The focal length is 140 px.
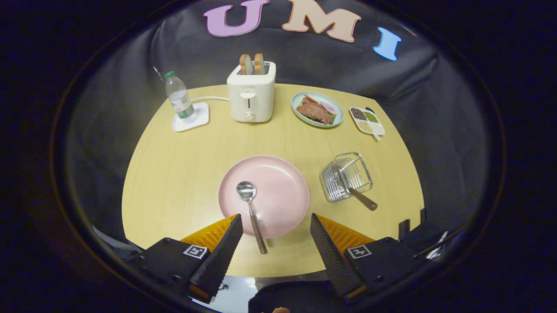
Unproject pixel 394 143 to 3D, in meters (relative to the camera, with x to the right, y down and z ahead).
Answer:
(0.521, -0.100, 0.500)

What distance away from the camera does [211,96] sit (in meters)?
0.450

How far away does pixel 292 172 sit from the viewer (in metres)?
0.340

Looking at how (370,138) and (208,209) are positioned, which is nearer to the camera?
(208,209)

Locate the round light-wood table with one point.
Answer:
(174, 174)

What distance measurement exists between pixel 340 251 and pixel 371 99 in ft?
3.081

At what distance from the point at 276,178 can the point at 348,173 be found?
0.619 ft

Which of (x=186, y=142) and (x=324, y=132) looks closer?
(x=186, y=142)

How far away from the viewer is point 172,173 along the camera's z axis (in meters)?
0.306

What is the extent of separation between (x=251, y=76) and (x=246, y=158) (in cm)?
23.7

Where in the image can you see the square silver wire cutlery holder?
(348, 176)

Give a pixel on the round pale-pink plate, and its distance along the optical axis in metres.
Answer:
(283, 191), 0.328 metres

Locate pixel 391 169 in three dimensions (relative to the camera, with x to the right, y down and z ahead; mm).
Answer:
(422, 30, 423)

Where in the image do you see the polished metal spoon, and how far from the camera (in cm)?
[251,213], 27.5 cm

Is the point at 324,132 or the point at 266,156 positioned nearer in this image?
the point at 266,156

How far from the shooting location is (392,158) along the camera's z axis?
0.453 meters

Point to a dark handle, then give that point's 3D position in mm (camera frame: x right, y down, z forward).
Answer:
(363, 198), at (129, 65, 190)

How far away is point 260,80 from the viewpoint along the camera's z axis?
0.282 m

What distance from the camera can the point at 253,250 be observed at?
0.825 ft

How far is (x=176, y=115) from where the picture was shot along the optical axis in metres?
0.390

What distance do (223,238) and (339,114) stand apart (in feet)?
1.831

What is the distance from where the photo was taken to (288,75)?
1.901 ft
